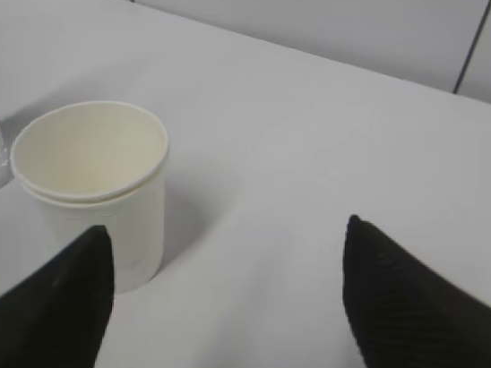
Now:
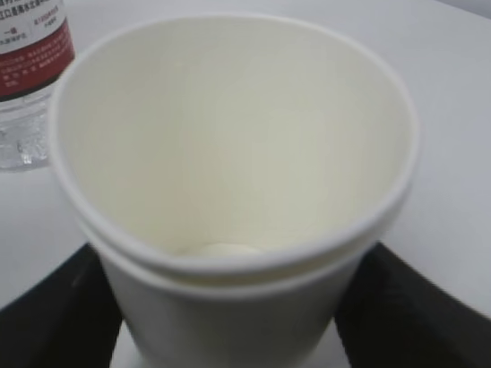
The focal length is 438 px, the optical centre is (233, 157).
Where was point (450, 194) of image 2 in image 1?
[235, 159]
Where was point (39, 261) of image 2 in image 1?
[10, 244]
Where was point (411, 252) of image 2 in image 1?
[216, 192]
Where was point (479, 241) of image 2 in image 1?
[249, 179]
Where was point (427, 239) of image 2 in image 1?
[224, 184]
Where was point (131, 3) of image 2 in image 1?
[7, 64]
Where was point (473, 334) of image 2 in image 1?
on the gripper
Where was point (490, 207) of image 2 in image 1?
[255, 161]
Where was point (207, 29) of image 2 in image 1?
[87, 107]
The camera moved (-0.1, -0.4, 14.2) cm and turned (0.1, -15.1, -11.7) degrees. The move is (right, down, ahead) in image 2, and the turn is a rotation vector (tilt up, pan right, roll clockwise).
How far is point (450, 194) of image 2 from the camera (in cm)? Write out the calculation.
In image 1: (235, 159)
Lens distortion: small
Corrected for the turn = (235, 159) rotated by (-0.1, 15.1, 11.7) degrees = (352, 172)
Shift in x = 352 - 450 = -98 px
Pixels from centre = 352 - 233 = 119 px
Depth = (focal length × move right - pixels from centre × move ahead) / shift = (438 × (-0.1) - 119 × 14.2) / (-98) = (-43.8 - 1689.8) / (-98) = -1733.6 / (-98) = 17.7 cm
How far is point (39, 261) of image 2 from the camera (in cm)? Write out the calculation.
In image 1: (10, 244)
Lens distortion: small
Corrected for the turn = (10, 244) rotated by (-0.1, 15.1, 11.7) degrees = (129, 205)
Shift in x = 129 - 39 = 90 px
Pixels from centre = 129 - 233 = -104 px
Depth = (focal length × move right - pixels from centre × move ahead) / shift = (438 × (-0.1) - (-104) × 14.2) / 90 = (-43.8 - (-1476.8)) / 90 = 1433 / 90 = 15.9 cm
